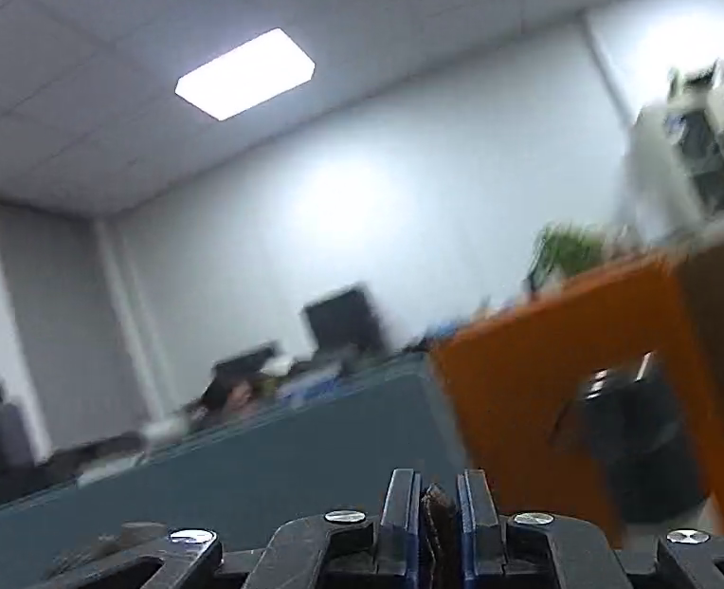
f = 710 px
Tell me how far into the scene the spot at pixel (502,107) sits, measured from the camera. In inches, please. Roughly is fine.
160 in.
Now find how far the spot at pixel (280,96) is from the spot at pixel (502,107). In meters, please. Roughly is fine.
1.31 m.
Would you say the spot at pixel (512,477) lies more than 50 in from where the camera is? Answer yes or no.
No.
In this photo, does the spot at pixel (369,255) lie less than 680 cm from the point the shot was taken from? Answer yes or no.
Yes.
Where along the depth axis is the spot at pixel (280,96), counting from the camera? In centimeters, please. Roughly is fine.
393 cm.
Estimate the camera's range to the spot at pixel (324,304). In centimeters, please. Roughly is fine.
406 cm.
